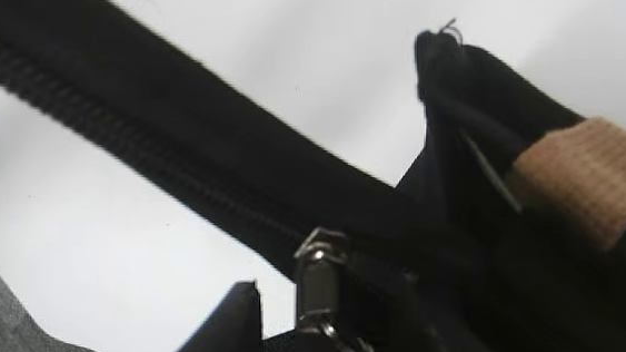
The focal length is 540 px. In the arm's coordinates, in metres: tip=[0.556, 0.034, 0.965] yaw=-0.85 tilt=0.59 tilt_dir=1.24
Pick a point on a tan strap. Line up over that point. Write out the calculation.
Tan strap: pixel (597, 176)
Going straight down, the gripper lands at: (428, 281)
Error right in the image: about 0.059 m
Error up in the image: about 0.034 m
Image right, in the arm's axes = (cos(yaw), sin(yaw)) = (cos(-0.85), sin(-0.85)) = (0.660, -0.751)
Image up, in the arm's axes = (-sin(yaw), cos(yaw)) = (0.751, 0.660)
Move = error right * image right + error up * image up = 0.059 * (0.660, -0.751) + 0.034 * (0.751, 0.660) = (0.064, -0.022) m
Goal = tip + move = (0.556, 0.034) + (0.064, -0.022) = (0.620, 0.012) m
Distance to move = sqrt(0.064^2 + (-0.022)^2) = 0.068 m
Lined up to begin with (within 0.02 m)? 0.068 >= 0.02, so no
